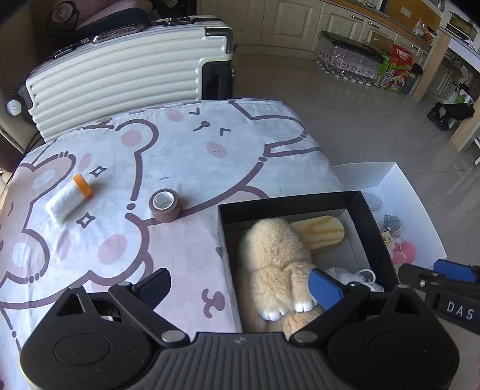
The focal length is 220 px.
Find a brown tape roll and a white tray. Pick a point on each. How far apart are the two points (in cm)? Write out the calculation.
Brown tape roll: at (165, 205), depth ≈ 30.3 cm
White tray: at (387, 171), depth ≈ 54.9 cm
Difference across the image ≈ 55.7 cm
Depth difference = 54.9 − 30.3 = 24.6 cm
Straight-line distance = √(difference across the image² + depth difference²) = √(55.7² + 24.6²) = 60.9 cm
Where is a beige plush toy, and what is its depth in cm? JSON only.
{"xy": [276, 258], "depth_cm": 21.6}
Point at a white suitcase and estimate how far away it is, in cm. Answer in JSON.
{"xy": [126, 75], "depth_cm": 34.2}
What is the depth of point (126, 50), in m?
0.295
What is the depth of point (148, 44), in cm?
30.1
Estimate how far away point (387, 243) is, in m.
0.486
